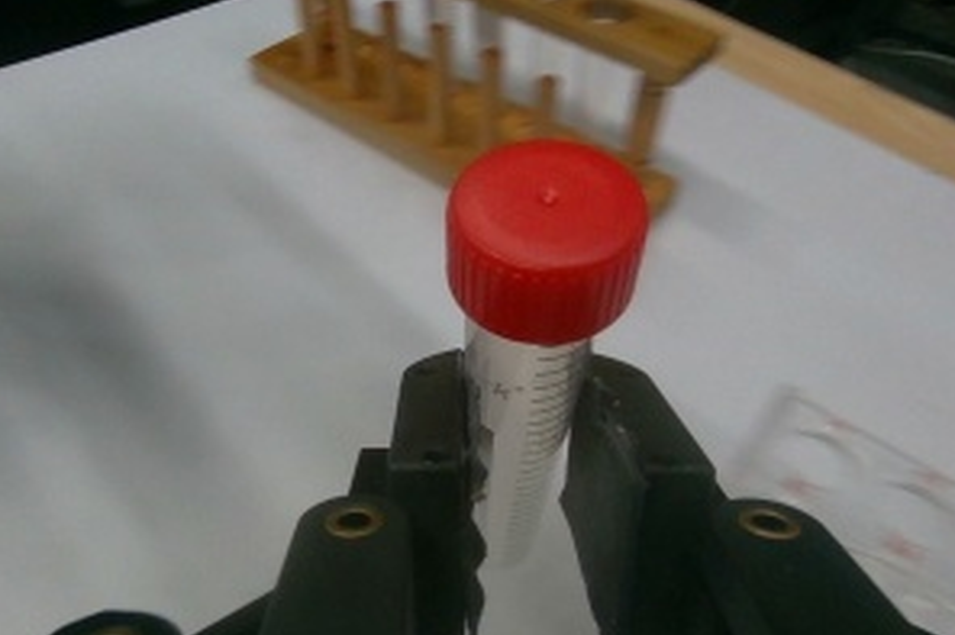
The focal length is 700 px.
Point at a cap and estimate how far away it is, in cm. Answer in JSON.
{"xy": [550, 201], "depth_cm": 5.9}
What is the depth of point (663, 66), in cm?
26.5
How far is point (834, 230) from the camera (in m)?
0.334
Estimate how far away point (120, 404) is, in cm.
26.6
